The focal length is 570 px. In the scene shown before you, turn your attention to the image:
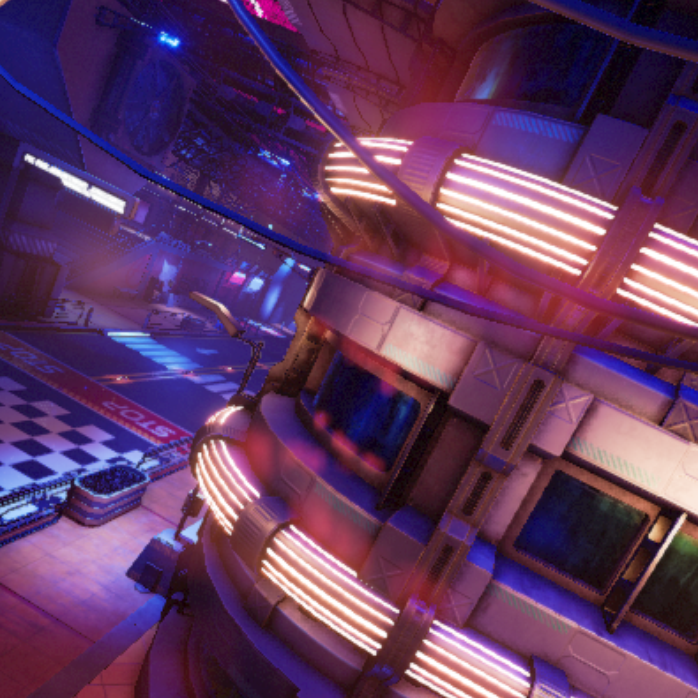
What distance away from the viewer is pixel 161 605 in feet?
37.4

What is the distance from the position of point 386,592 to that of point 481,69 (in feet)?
22.6

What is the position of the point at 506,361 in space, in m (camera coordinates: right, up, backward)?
(1.63, -0.16, -5.88)

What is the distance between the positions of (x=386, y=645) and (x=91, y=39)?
23.2 metres

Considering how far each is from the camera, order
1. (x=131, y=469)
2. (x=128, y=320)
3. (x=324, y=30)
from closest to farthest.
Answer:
(x=324, y=30), (x=131, y=469), (x=128, y=320)

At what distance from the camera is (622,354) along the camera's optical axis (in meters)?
2.89

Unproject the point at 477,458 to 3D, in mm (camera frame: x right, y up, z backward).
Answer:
(1391, -1206, -6003)

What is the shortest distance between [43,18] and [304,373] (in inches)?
722

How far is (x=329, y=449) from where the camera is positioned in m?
7.61

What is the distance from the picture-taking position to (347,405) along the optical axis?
791cm

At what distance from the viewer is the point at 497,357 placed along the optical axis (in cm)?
591

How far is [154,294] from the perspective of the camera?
147 ft

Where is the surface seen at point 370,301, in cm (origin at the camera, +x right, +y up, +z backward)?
(26, 55, -703)

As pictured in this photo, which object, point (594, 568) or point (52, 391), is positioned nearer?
point (594, 568)

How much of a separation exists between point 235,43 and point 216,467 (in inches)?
1361

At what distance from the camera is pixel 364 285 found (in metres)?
7.77

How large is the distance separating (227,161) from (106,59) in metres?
13.8

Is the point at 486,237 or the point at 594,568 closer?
the point at 486,237

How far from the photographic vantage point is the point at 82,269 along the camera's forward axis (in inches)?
1468

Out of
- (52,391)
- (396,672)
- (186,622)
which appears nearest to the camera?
(396,672)

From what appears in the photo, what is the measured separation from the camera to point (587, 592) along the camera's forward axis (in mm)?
6516

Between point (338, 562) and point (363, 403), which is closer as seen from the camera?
point (338, 562)

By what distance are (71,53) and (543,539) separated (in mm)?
22489
